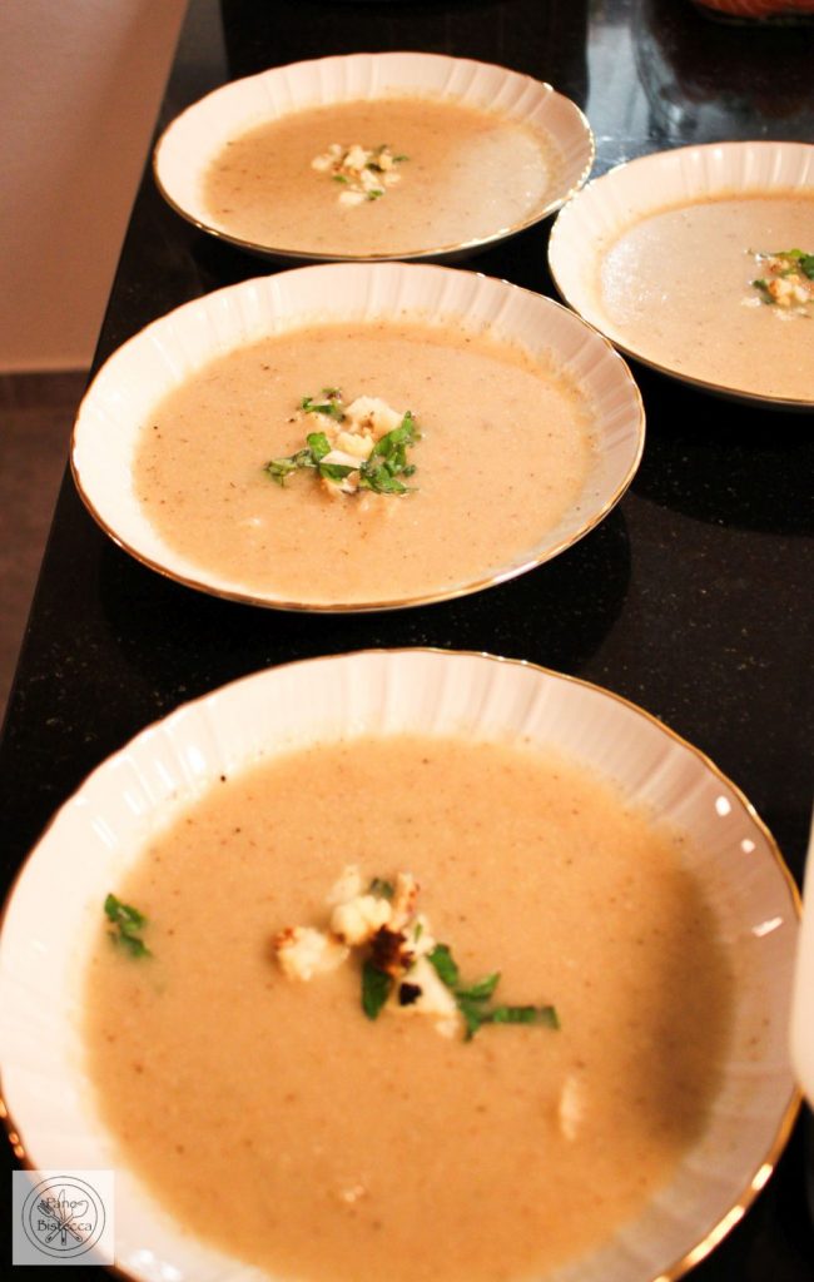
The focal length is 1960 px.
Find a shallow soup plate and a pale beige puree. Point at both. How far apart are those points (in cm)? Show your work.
Shallow soup plate: pixel (365, 309), depth ≈ 87.7 cm
Pale beige puree: pixel (366, 541), depth ≈ 75.5 cm
Difference across the image ≈ 11.0 cm
Depth difference = 87.7 − 75.5 = 12.2 cm
Distance = √(difference across the image² + depth difference²) = √(11.0² + 12.2²) = 16.4 cm
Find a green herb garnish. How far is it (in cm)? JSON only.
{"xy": [366, 471], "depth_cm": 78.0}
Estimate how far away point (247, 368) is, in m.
0.85
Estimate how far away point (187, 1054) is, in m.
0.61
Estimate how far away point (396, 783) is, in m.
0.66
